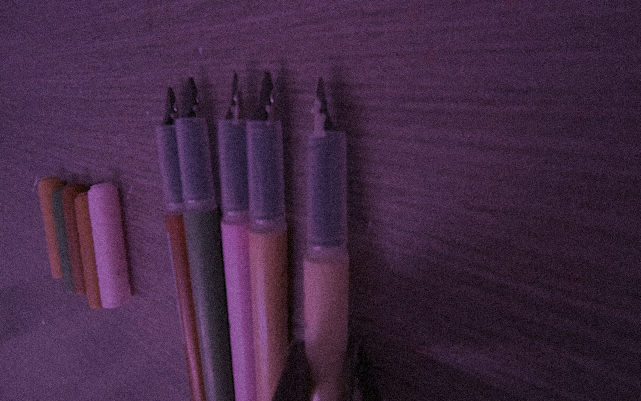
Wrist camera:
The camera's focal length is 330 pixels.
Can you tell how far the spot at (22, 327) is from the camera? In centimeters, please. The camera is 33.1 centimeters from the spot at (22, 327).
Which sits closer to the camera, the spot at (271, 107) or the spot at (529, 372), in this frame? the spot at (529, 372)
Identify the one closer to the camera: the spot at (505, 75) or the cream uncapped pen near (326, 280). The spot at (505, 75), by the look of it.
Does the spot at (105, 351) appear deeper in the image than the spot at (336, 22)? yes
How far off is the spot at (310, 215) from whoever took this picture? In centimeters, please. The camera is 8.8 centimeters from the spot at (310, 215).
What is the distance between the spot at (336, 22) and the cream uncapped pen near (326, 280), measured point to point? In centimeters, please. Approximately 6.1 centimeters.
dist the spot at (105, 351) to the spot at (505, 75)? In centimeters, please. ~25.0 centimeters
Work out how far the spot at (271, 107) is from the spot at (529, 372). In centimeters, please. Approximately 8.8 centimeters.
